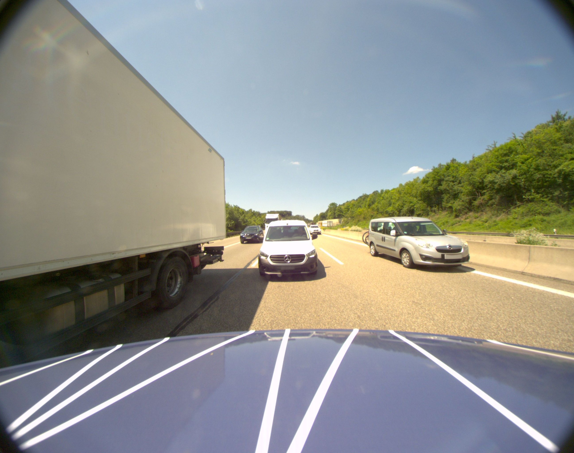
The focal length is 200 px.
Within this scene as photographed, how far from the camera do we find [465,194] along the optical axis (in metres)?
43.1

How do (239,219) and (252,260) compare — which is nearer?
(252,260)

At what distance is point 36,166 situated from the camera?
1.84 m

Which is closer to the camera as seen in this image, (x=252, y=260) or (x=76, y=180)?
(x=76, y=180)

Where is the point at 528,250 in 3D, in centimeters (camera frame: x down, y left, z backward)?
(62, -670, -562)

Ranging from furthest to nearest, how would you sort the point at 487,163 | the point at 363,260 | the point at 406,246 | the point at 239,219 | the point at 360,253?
the point at 239,219, the point at 487,163, the point at 360,253, the point at 363,260, the point at 406,246

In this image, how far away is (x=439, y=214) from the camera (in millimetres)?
49962

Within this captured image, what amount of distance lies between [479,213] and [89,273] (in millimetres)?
53682

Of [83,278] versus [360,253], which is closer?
[83,278]

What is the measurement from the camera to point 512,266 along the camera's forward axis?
5.96 meters

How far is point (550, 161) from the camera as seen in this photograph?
27982 millimetres

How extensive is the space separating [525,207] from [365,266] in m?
38.1

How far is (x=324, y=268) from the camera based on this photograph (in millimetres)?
7707

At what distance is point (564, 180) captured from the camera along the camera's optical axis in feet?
87.3

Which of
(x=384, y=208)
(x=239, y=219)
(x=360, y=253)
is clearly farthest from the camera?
(x=384, y=208)

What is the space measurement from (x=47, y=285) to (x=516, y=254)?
388 inches

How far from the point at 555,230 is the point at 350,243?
25.9m

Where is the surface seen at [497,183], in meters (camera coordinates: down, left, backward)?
(-7.71, -35.34, -33.97)

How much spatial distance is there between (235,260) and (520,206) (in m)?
41.6

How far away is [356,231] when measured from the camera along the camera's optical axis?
75.6 feet

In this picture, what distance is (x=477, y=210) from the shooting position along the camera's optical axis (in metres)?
39.4

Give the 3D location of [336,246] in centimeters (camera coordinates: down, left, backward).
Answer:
(135, -359, -1501)

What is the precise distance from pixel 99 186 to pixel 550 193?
51.3 meters
